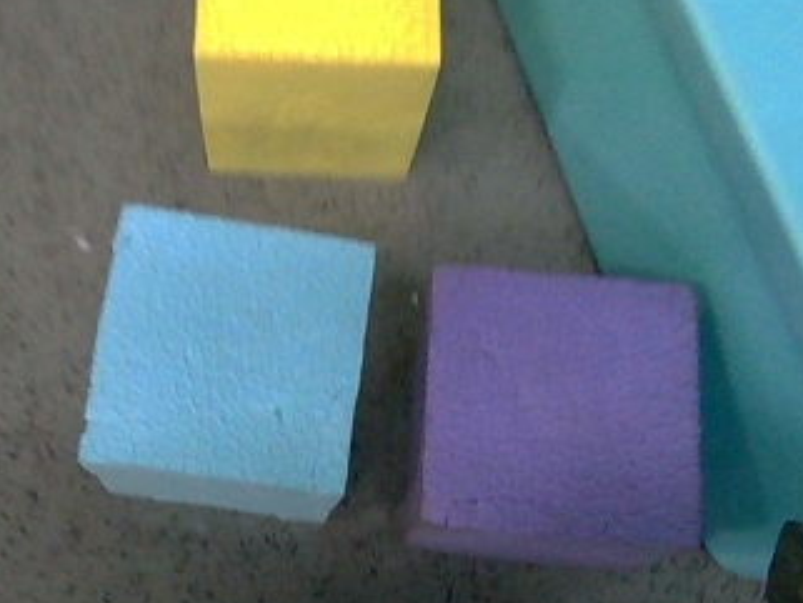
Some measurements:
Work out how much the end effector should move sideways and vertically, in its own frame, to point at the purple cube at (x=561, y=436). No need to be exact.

Right 55 mm and down 54 mm.

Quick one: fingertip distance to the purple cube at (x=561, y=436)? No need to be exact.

121 mm.

